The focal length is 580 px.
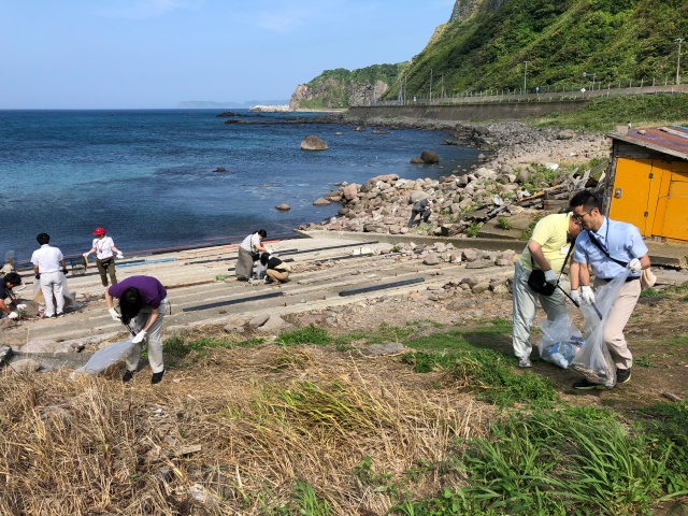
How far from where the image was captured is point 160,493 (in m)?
4.12

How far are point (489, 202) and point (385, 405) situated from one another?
1325cm

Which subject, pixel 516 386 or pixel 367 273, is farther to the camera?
pixel 367 273

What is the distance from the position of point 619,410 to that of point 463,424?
1.40 m

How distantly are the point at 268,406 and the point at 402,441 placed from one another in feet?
4.09

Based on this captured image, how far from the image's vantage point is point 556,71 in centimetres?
7450

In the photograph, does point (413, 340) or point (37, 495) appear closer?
point (37, 495)

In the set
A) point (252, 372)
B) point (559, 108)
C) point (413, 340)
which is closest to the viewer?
point (252, 372)

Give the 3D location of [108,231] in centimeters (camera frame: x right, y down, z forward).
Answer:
(-969, -108, 2391)

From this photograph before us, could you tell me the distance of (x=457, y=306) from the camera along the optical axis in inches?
376

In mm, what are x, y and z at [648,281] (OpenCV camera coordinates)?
(2764, 210, 5281)

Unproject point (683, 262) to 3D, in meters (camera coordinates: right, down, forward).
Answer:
(6.12, 0.09, 10.52)

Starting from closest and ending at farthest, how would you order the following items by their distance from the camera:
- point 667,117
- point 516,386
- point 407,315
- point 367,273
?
point 516,386 < point 407,315 < point 367,273 < point 667,117

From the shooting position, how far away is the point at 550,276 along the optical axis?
229 inches

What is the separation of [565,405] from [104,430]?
382cm

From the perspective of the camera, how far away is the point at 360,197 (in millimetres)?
27828

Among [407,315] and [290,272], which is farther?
[290,272]

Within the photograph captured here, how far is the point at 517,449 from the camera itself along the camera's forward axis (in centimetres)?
420

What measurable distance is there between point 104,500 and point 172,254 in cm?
1399

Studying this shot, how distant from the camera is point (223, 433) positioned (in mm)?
4812

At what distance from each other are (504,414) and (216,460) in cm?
241

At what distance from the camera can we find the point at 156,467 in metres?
4.45

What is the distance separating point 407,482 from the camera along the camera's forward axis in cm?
427
